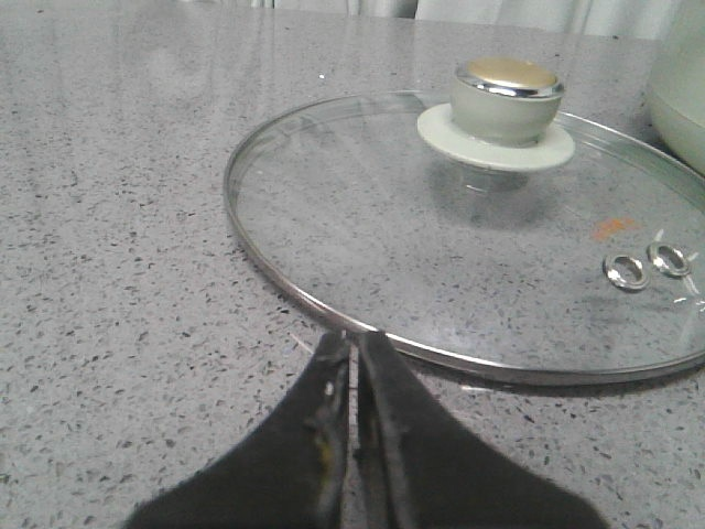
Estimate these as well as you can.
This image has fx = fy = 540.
(1) How much deeper does the surface at (132, 107) sit in the image than the surface at (198, 346)? Measure in meters.
Solution: 0.155 metres
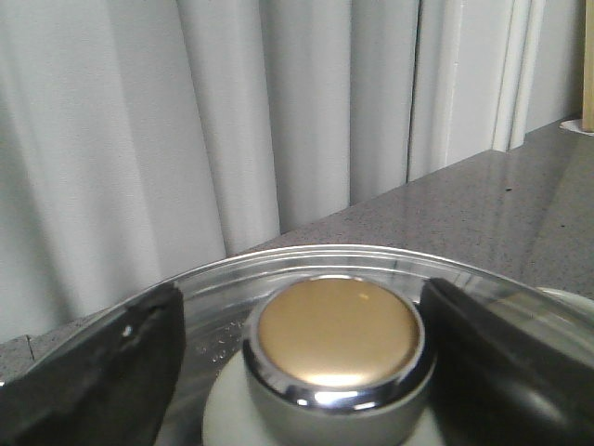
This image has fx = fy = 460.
(2) How much deeper does the surface at (435, 215) sit in the image than the surface at (375, 416)? Measure in meters.
Solution: 0.476 metres
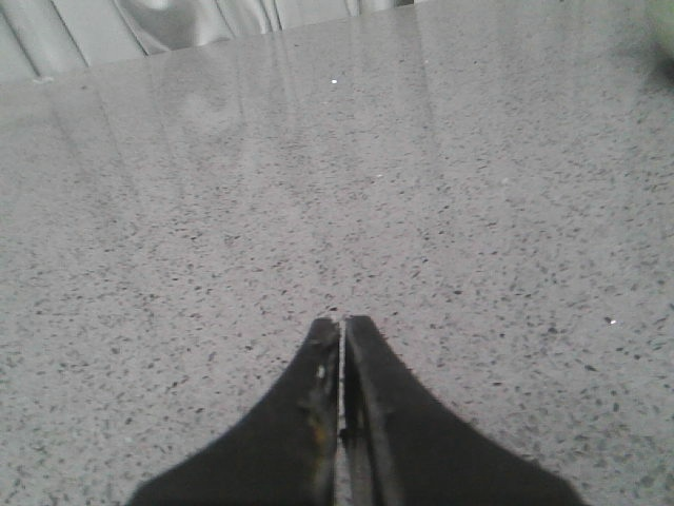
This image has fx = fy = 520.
(3) How much deeper does the surface at (130, 327) sit in the image than the surface at (156, 466)? Measure in meters.
Solution: 0.054 metres
